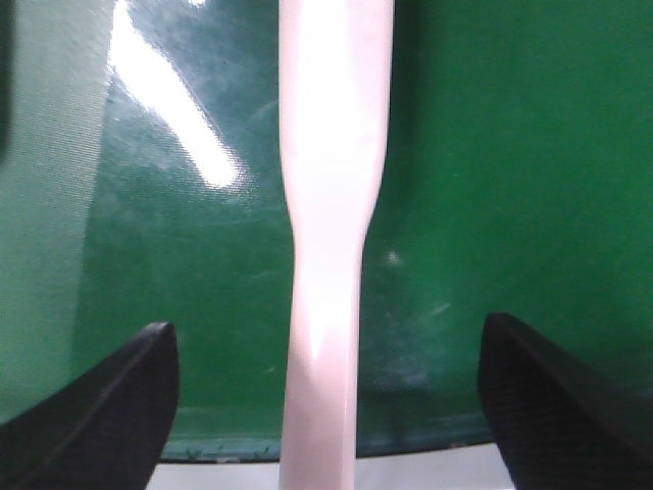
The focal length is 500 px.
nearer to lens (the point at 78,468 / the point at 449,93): the point at 78,468
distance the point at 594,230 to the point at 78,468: 230 mm
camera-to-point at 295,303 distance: 181 mm
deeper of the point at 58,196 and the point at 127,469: the point at 58,196
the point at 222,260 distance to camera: 240 mm
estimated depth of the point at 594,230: 236 mm
